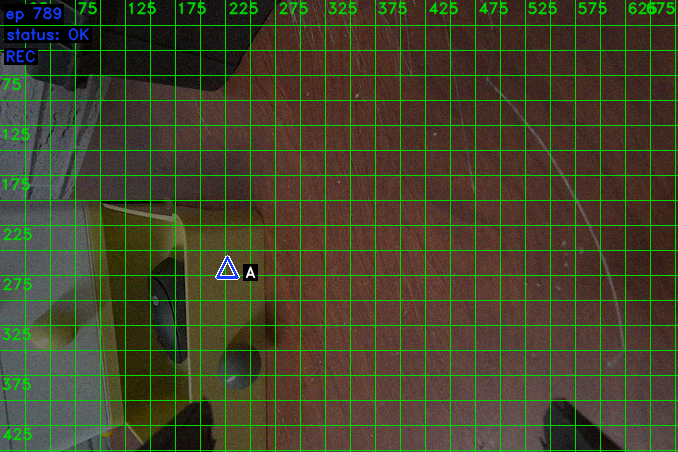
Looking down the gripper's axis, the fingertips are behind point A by 5 in.
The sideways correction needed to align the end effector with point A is 4 in left.
